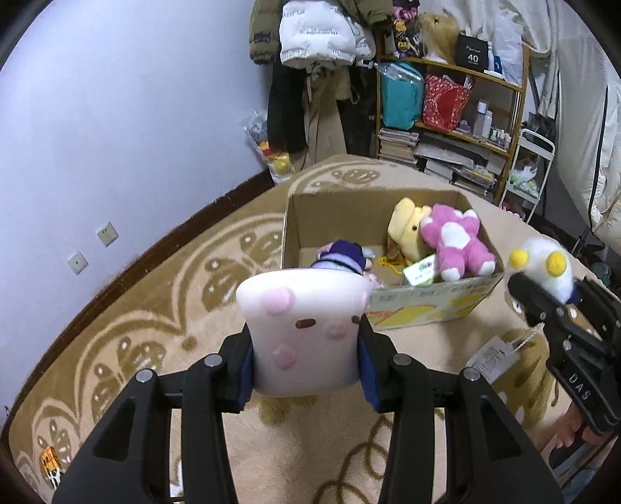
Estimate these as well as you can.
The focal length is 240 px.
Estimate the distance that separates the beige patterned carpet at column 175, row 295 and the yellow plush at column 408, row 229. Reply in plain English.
It comes to 36.7 centimetres.
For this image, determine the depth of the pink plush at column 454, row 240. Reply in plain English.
I'd say 22.6 centimetres.
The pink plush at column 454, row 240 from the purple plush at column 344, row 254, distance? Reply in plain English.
Straight line: 13.3 centimetres.
